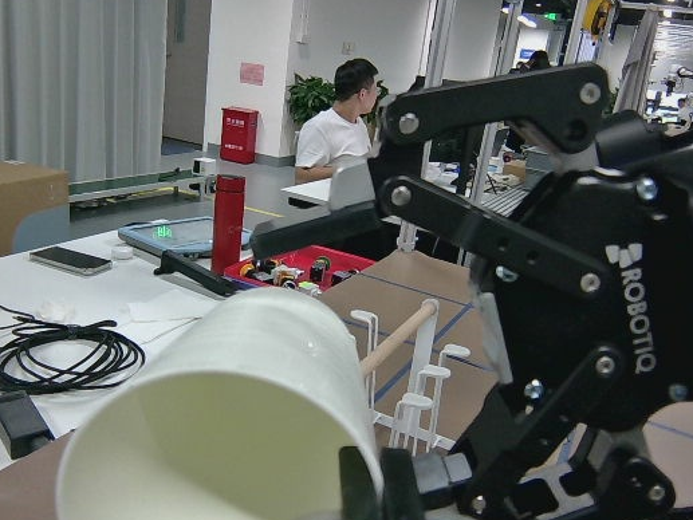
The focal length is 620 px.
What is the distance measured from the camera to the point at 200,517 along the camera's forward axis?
177 millimetres

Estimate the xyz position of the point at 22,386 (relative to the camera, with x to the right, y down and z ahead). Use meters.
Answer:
(-0.451, 0.176, 0.855)

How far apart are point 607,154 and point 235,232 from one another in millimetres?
1212

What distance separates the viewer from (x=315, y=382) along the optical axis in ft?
0.48

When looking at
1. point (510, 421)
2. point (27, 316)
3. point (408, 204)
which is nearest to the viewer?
point (408, 204)

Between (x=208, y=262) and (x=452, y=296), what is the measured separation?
55.9 cm

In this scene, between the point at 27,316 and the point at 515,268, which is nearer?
the point at 515,268

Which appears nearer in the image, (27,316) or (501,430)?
(501,430)

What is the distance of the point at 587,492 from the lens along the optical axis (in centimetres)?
20.6

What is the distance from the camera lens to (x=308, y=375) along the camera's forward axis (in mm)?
148

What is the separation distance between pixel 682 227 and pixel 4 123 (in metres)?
4.09

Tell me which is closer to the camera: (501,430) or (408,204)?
(408,204)

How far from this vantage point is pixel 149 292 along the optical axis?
48.94 inches

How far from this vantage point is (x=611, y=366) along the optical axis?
0.18m

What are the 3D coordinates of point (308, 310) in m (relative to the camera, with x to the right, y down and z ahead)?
(-0.012, 0.016, 0.203)

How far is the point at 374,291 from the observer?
1.21m

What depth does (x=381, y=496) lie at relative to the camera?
13.4 centimetres

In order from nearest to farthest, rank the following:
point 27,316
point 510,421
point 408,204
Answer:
point 408,204, point 510,421, point 27,316

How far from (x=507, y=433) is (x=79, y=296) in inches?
44.61

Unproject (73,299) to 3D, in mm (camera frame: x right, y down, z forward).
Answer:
(-518, 75, 1170)

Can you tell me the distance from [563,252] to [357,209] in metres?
0.06

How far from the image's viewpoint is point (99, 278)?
1.28 m

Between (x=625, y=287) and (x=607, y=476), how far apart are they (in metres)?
0.06
